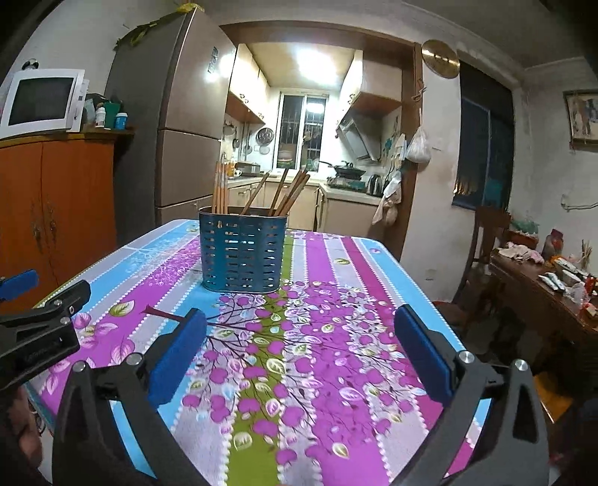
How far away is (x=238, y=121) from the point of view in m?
3.01

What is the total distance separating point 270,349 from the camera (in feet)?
0.91

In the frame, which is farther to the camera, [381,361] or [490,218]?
[490,218]

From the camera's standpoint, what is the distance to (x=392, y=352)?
0.29 meters

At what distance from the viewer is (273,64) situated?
221.9 cm

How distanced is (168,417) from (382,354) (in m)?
0.28

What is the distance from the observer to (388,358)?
0.27m

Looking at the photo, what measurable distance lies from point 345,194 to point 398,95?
99.0 centimetres

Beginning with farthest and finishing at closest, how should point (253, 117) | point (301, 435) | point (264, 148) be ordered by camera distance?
point (264, 148)
point (253, 117)
point (301, 435)

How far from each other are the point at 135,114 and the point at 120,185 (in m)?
0.36

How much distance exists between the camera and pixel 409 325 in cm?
9.3

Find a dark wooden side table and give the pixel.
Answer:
[541,295]

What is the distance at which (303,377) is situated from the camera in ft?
0.78

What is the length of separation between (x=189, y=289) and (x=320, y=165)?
3.59 m

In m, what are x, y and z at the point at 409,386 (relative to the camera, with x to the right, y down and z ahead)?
(0.136, 0.174, 0.225)

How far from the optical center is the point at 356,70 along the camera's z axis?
161.1cm

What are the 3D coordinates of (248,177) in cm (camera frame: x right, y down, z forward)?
(-68.8, -91.4, 287.1)

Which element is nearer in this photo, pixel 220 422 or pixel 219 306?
pixel 220 422
